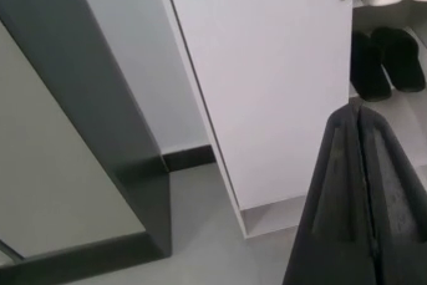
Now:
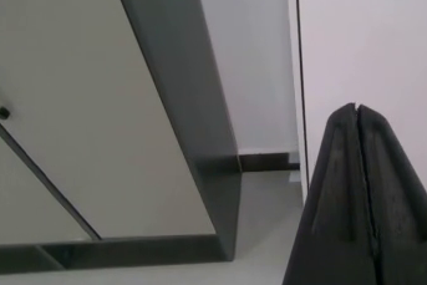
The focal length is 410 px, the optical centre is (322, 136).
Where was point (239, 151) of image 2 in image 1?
[162, 150]
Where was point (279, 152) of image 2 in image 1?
[203, 145]
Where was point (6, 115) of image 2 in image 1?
out of view
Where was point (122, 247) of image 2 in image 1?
[52, 265]
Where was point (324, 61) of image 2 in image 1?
[205, 37]
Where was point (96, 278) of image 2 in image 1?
out of view
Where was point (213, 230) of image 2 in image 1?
[142, 228]
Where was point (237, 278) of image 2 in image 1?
[178, 273]
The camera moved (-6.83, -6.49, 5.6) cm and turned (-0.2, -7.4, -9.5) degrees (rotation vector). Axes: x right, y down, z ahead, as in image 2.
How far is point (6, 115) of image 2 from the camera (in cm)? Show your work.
Match in image 1: out of view, so can't triangulate
Depth ≈ 58.7 cm
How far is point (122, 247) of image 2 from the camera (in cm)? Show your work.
Match in image 1: (52, 265)
Lens distortion: small
Corrected for the turn = (52, 265) rotated by (0.2, 7.4, 9.5) degrees = (107, 215)
Parallax in y = 215 - 247 = -32 px
Pixels from centre = 215 - 136 = 79 px
Depth = (focal length * move down - pixels from centre * move ahead) / parallax = (410 * (-6.49) - 79 * 5.6) / (-32) = (-2660.9 - 442.4) / (-32) = -3103.3 / (-32) = 97.0 cm
